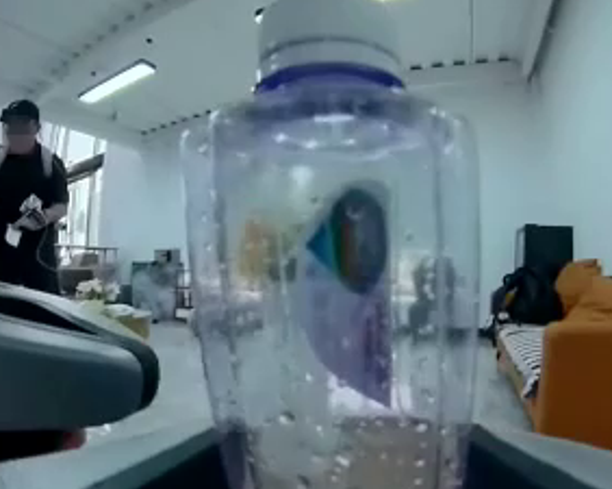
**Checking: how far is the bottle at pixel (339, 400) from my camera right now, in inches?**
Estimated at 2.0 in.

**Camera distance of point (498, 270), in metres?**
It's roughly 3.036 m from the lens.

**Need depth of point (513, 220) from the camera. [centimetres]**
It's 298.5 cm away.

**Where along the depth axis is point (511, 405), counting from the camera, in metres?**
1.385 m.

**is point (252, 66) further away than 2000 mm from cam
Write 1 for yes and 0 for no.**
1

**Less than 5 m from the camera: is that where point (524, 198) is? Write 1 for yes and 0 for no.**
1

